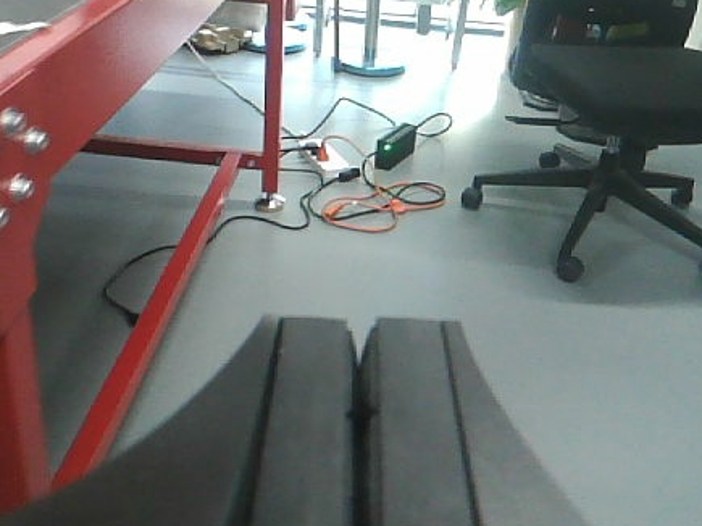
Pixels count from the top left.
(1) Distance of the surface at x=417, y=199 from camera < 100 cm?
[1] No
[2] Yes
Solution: 1
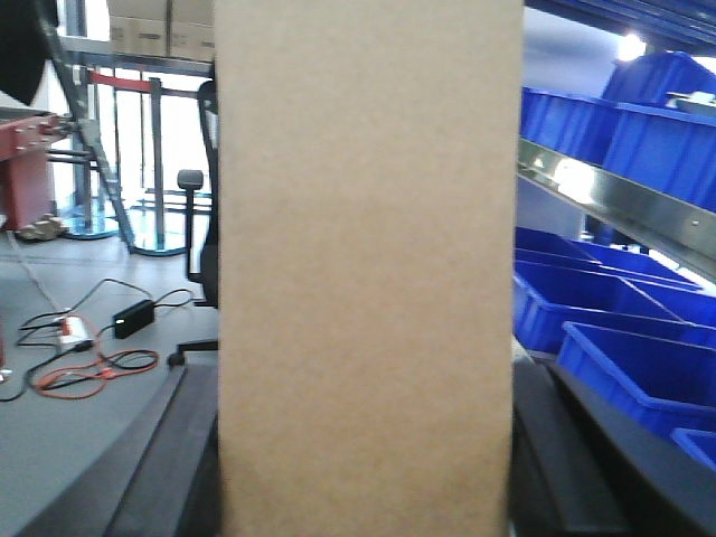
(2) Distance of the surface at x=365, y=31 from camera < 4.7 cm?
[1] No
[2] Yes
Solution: 1
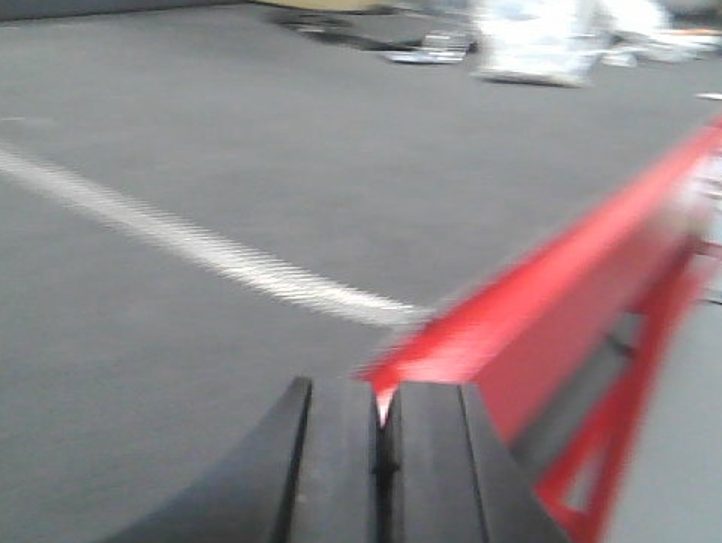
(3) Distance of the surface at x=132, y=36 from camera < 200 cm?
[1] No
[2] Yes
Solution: 2
